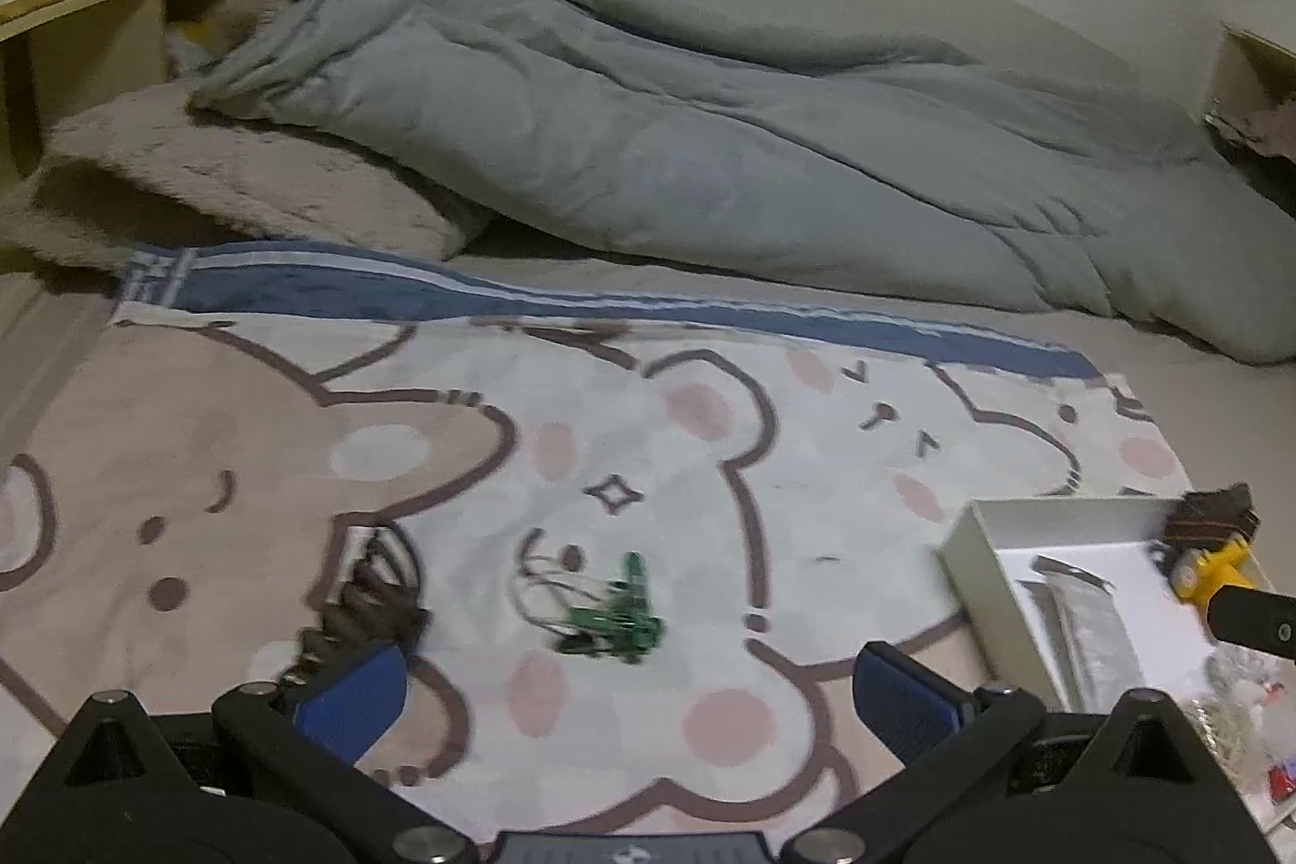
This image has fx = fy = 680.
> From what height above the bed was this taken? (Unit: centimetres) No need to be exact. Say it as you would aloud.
thirty centimetres
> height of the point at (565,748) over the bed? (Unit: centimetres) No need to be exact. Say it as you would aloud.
zero centimetres
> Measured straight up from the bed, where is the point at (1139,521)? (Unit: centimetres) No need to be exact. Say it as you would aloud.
three centimetres
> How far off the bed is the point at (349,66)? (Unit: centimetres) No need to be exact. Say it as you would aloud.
seventeen centimetres
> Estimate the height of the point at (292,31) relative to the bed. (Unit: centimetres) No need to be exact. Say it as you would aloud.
twenty-one centimetres
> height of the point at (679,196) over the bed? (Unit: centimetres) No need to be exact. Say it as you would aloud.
five centimetres
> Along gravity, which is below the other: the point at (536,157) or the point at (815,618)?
the point at (815,618)
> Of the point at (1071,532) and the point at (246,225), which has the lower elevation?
the point at (1071,532)
